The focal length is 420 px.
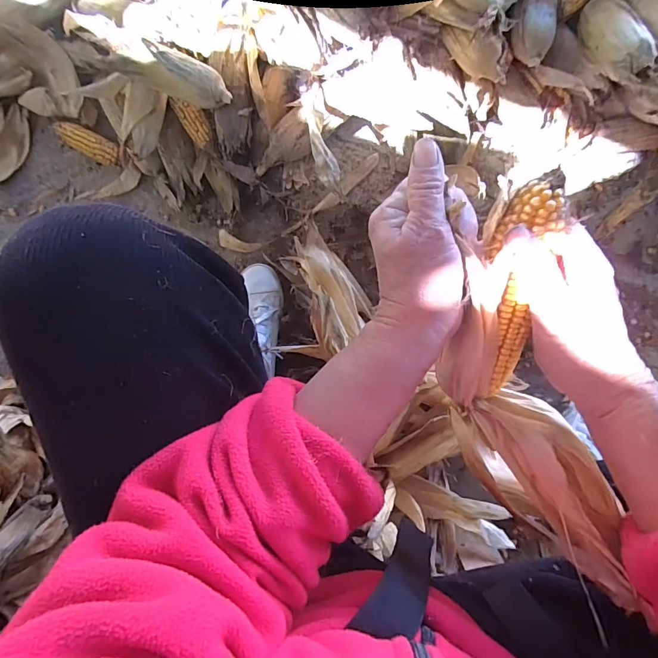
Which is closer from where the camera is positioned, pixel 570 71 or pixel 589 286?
pixel 589 286

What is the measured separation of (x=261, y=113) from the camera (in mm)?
652

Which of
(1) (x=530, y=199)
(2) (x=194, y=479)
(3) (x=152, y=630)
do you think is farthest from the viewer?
(1) (x=530, y=199)

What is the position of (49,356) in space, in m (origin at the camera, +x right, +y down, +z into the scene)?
(-0.175, 0.017, 0.262)

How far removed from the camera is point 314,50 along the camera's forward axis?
0.622m

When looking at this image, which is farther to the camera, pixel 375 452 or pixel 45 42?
pixel 45 42

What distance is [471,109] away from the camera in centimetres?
64.6

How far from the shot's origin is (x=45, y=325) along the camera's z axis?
25.7cm

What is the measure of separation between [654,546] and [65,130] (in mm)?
967

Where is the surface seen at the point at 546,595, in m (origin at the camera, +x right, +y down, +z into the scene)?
(0.172, 0.210, 0.330)

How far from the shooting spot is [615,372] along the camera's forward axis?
9.63 inches

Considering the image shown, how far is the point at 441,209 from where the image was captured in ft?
0.811

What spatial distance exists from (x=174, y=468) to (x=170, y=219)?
604 millimetres

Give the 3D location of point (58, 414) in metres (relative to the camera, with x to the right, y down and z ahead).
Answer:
(-0.175, 0.055, 0.270)

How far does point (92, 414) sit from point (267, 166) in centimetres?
52.6

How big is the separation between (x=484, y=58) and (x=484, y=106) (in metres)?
0.078

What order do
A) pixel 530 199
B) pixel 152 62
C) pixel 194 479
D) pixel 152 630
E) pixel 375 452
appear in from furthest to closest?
pixel 152 62 > pixel 375 452 > pixel 530 199 > pixel 194 479 > pixel 152 630

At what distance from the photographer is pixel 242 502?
23.0 cm

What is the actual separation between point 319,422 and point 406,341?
7.2 centimetres

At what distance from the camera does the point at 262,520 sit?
9.06 inches

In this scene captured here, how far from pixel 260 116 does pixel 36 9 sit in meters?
0.449

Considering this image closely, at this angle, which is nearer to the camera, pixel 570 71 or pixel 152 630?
pixel 152 630

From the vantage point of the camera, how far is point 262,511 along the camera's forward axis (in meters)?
0.231
